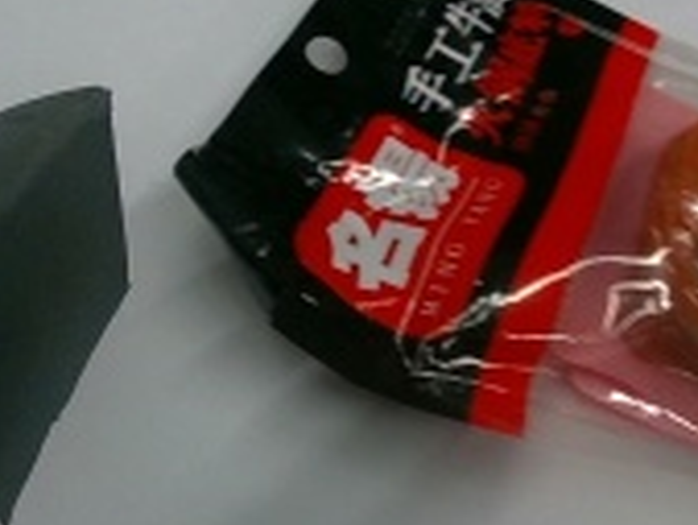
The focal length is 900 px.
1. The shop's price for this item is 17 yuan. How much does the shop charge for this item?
The shop charges 17 yuan.
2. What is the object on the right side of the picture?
It is a plastic packet with a printed label and what looks like food inside.
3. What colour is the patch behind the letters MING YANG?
The patch is red.
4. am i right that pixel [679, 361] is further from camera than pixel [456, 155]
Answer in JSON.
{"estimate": false}
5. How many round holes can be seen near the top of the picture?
There is one round hole.
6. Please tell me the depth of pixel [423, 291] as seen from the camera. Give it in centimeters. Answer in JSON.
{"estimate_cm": 14.8}
